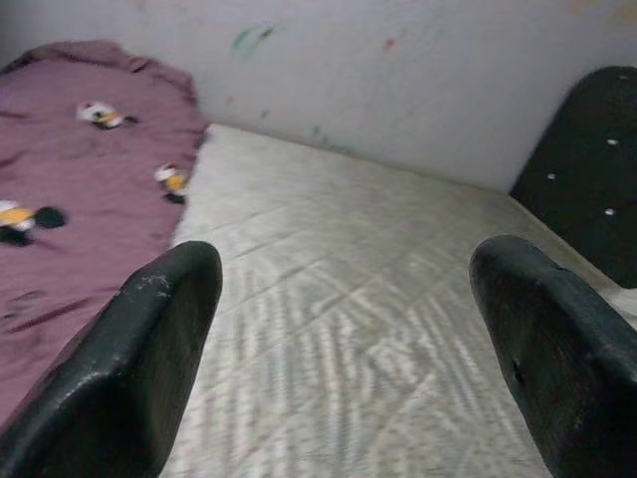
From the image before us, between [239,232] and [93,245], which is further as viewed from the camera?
[239,232]

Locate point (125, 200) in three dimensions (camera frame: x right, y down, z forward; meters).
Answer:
(-0.359, -0.069, 0.744)

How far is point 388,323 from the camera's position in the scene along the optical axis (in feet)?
2.331

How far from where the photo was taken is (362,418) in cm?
52.6

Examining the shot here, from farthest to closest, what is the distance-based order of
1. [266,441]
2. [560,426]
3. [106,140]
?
[106,140] → [266,441] → [560,426]

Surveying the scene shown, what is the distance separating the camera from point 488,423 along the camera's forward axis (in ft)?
1.906

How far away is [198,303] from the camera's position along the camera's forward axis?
3.46 inches

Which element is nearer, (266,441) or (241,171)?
(266,441)

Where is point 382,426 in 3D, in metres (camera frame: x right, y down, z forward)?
(0.081, 0.245, 0.524)

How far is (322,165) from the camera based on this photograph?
1.268 meters

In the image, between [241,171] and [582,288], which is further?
[241,171]

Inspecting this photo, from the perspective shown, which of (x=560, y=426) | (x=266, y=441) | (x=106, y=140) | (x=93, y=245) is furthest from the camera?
(x=106, y=140)

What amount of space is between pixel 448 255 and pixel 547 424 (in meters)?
0.978

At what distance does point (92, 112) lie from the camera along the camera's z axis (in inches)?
38.07

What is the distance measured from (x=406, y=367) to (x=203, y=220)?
472 mm

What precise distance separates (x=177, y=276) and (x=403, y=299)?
2.429 feet

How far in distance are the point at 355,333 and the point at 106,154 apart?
2.072 ft

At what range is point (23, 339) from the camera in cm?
45.5

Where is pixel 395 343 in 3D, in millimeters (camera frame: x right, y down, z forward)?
(125, 174, 670)

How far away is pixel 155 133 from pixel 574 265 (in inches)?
49.01

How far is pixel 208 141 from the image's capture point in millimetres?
1144

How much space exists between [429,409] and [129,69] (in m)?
1.137

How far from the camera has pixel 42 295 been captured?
508 mm
